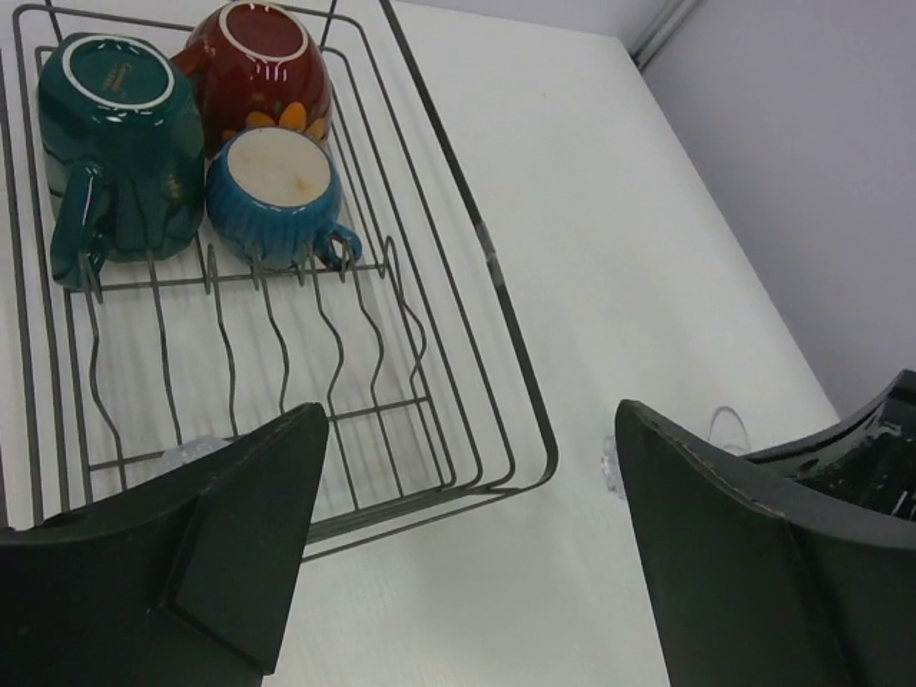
<question>how far forward must the claw go to be level with the dark-blue cup at (272,179)
Answer in a sentence.</question>
<answer>Ignoring sideways offset, the dark-blue cup at (272,179) is ahead of the fingertips along the tool axis by 21.4 cm.</answer>
<question>from the fingertips, is the teal mug at (122,132) under 10 cm away
True or false?</question>
<answer>False.</answer>
<question>how much further forward from fingertips to the dish rack at (195,344)
Answer in a sentence.</question>
<answer>The fingertips would come level with the dish rack at (195,344) after a forward move of 15.1 cm.</answer>
<question>Do we move right or left to line up with the dish rack at (195,344)? Answer in a sentence.</question>
<answer>In the photo, the dish rack at (195,344) is found to the left of the gripper.</answer>
<question>Is the gripper currently to the right of the dark-blue cup at (272,179), so that it must move left? True or false?</question>
<answer>True.</answer>
